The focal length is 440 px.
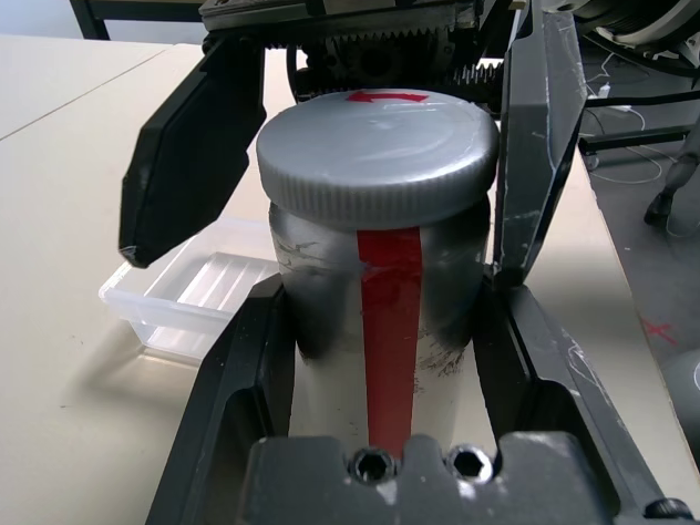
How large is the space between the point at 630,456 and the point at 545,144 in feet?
0.20

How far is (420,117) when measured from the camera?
0.10 meters

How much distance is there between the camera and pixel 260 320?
0.318 ft

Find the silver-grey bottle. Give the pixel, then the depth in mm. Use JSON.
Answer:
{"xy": [378, 273], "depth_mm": 86}

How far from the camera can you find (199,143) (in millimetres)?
126

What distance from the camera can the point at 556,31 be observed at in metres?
0.11

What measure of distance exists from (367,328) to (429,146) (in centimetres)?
4.0

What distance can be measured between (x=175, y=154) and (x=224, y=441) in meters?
0.08

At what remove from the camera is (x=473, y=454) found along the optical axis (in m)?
0.06

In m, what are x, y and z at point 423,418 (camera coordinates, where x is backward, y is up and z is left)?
(-0.115, -0.041, -0.019)

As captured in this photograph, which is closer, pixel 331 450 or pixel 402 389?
pixel 331 450

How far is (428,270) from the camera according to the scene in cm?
8.8

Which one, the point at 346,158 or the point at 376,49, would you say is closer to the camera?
the point at 346,158

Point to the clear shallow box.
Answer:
(182, 300)

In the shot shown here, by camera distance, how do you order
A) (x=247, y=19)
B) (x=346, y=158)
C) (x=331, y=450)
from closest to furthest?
1. (x=331, y=450)
2. (x=346, y=158)
3. (x=247, y=19)

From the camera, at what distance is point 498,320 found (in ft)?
0.31

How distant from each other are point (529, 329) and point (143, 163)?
10.2 cm

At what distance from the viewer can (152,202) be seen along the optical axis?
115mm

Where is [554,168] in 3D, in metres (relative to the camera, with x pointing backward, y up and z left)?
(-0.091, 0.019, -0.042)
